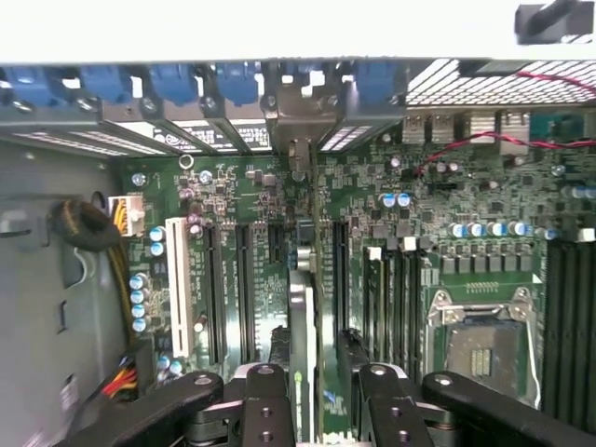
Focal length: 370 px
**Question:** Can you tell me which is farther away, the point at (386,60) or the point at (43,432)?
**Answer:** the point at (43,432)

**Question:** Give the depth of the point at (208,51) relative to the camera. (in meters)
**Answer:** 0.080 m

**Question:** Measured from the camera, is the point at (48,94) farther than the point at (521,419)? Write 1 for yes and 0 for no.
**Answer:** 1

**Question:** does the point at (75,238) sit further than 0.2 m away from the lens
Write 1 for yes and 0 for no.
**Answer:** 0

